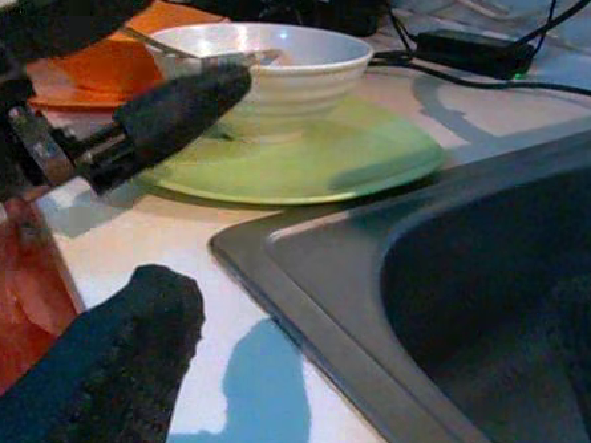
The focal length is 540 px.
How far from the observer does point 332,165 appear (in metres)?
0.355

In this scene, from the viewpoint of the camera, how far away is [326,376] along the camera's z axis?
0.200 metres

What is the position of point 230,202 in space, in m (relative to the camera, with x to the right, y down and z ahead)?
(-0.038, -0.011, 0.318)

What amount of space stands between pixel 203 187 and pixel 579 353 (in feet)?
0.829

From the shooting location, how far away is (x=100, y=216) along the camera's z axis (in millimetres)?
305

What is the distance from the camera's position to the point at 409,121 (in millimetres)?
461

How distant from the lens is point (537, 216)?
1.247 ft

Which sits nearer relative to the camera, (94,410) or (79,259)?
(94,410)

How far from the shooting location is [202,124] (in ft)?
0.858

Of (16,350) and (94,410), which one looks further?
(16,350)

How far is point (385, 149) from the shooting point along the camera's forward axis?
14.82 inches

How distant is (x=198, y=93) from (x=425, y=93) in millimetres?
338

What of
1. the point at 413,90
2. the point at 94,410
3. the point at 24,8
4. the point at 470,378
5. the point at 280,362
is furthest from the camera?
the point at 413,90

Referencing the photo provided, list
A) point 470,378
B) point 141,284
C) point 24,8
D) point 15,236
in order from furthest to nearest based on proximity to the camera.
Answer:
point 15,236 > point 470,378 > point 24,8 > point 141,284

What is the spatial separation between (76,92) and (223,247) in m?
0.286

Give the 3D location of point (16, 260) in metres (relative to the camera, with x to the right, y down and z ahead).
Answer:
(-0.226, 0.032, 0.454)

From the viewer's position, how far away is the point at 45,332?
44.2cm

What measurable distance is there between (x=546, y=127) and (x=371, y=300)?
30.5 centimetres

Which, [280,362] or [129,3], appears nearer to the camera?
[280,362]

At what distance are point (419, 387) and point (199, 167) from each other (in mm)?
205

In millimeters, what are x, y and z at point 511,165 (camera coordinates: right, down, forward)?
(160, -42, 382)

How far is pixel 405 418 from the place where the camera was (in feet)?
0.590

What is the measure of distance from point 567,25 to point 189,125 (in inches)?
18.41
